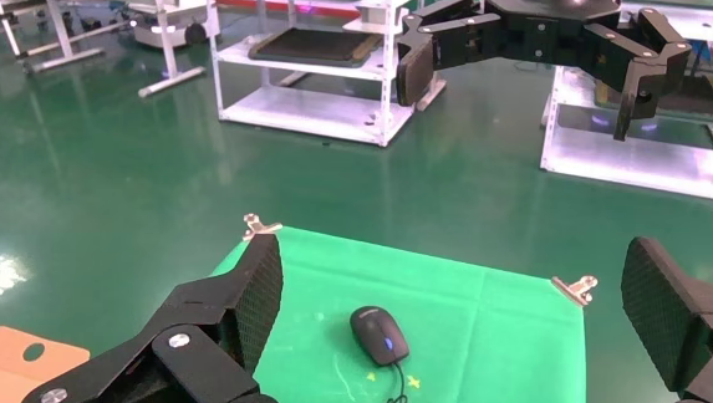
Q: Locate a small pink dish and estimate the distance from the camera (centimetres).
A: Not in view
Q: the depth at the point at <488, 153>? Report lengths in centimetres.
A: ~275 cm
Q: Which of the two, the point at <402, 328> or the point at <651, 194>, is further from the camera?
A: The point at <651, 194>
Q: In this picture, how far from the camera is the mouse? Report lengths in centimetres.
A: ~72 cm
